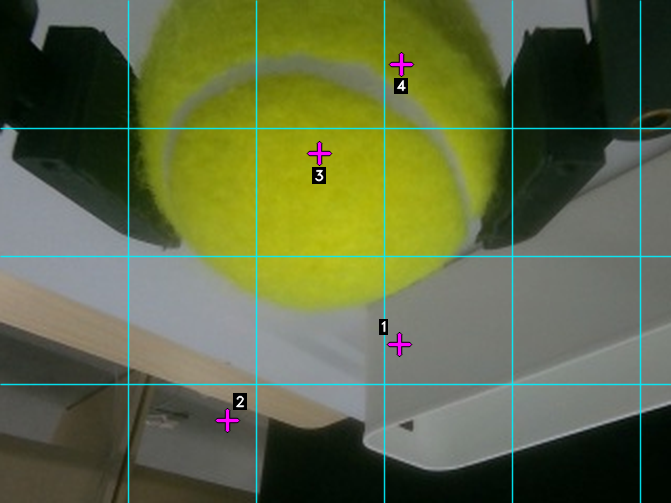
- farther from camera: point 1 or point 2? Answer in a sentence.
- Between point 2 and point 1, the one that lies farther from the camera is point 2.
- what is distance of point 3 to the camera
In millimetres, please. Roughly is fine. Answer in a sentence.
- Judging by eye, point 3 is 55 mm from the camera.
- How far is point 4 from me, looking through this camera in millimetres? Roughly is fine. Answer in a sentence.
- The camera is separated from point 4 by 54 mm.
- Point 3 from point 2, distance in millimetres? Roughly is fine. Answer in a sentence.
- The 3D distance between point 3 and point 2 comes to 2256 mm.
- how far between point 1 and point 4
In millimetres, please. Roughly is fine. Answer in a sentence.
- The straight-line distance between point 1 and point 4 is 242 mm.
